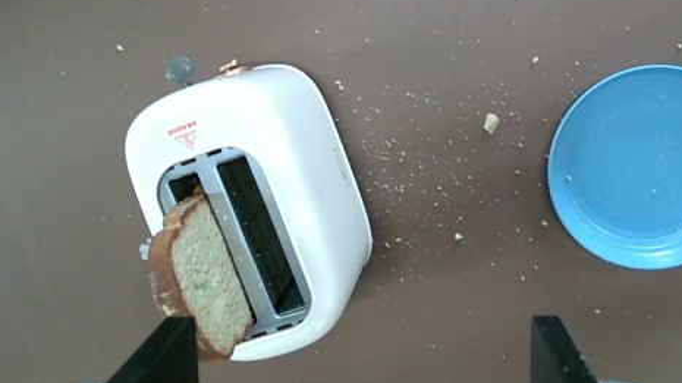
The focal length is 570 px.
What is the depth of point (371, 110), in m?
0.573
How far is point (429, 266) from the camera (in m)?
0.591
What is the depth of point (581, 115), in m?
0.542
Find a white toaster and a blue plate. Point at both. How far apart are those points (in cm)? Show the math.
White toaster: at (248, 135), depth ~ 42.0 cm
Blue plate: at (656, 151), depth ~ 54.8 cm
Offset across the image ~ 36.0 cm
Depth offset = 54.8 - 42.0 = 12.8 cm
Distance = sqrt(offset across the image**2 + depth offset**2) = sqrt(36.0**2 + 12.8**2) = 38.2 cm
